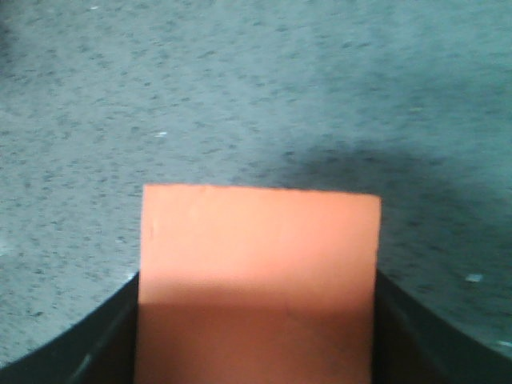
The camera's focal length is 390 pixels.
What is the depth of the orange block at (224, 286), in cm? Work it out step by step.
Physical size ≈ 5.4 cm
Edges: (140, 283), (373, 293)
Size in pixels = √((373 − 140)² + (293 − 283)²) = 233 px
Depth = focal length × physical size ÷ size in pixels = 390 × 5.4 ÷ 233 = 9.0 cm
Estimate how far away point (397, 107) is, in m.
0.21
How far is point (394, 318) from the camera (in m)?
0.08
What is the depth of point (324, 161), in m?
0.21
